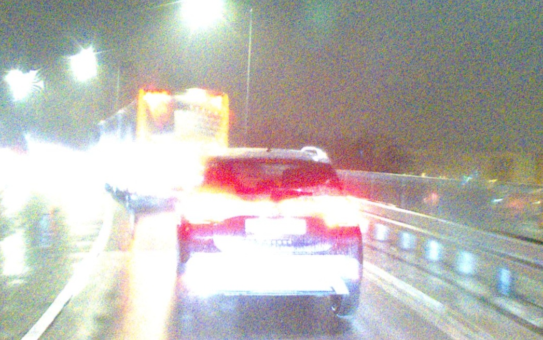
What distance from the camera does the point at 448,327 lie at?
25.3 feet

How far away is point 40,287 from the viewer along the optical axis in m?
9.61

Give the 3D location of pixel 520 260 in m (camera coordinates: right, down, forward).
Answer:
(2.38, 0.82, 8.04)

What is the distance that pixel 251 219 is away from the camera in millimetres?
6886

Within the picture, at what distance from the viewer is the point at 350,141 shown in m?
7.06

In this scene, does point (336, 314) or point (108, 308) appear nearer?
point (336, 314)

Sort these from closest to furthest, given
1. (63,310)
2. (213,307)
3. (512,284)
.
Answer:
(213,307)
(63,310)
(512,284)

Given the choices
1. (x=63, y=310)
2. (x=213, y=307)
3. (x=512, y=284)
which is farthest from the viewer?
(x=512, y=284)

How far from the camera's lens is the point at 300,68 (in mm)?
7007

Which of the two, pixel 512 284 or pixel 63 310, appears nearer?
pixel 63 310

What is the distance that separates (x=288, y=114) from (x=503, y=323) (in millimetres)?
2698

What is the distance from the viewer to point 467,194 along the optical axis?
17.6m

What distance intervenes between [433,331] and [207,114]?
15.2m

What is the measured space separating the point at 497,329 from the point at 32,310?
4388 mm

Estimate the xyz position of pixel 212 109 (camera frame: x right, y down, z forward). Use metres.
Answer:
(-1.56, -1.53, 22.09)

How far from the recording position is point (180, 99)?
22.0m

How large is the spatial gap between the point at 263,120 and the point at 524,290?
3.79 metres

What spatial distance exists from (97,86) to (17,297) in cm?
6717

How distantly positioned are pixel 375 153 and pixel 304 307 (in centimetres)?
137

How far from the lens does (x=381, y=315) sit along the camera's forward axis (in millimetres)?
7029

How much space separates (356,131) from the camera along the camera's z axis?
23.1ft

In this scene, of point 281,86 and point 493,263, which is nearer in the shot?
point 281,86

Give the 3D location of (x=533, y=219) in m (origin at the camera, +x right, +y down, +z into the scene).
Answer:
(4.55, 0.82, 14.61)
